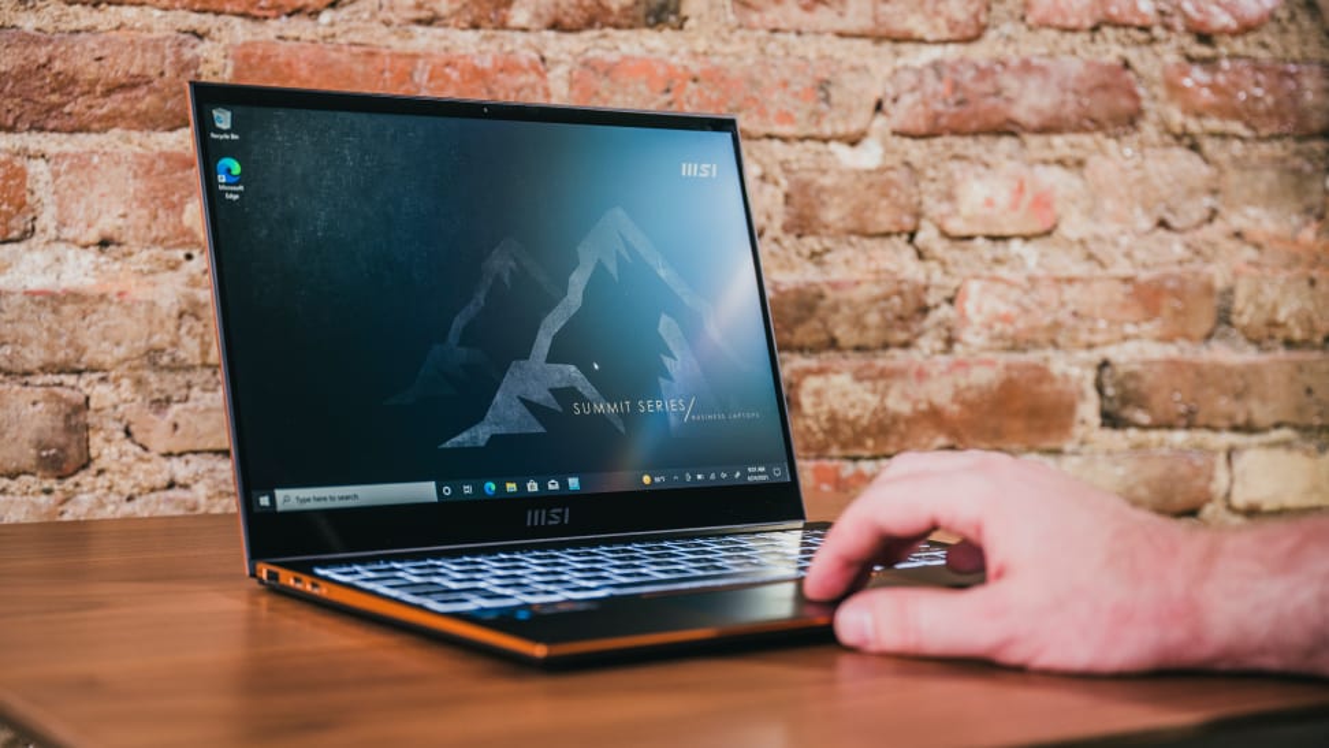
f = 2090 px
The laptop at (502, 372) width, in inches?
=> I'd say 11.3 inches.
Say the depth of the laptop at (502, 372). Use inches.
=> Somewhere near 38.6 inches.
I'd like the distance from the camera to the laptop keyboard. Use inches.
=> About 33.7 inches from the camera.
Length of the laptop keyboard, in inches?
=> My estimate is 10.0 inches.
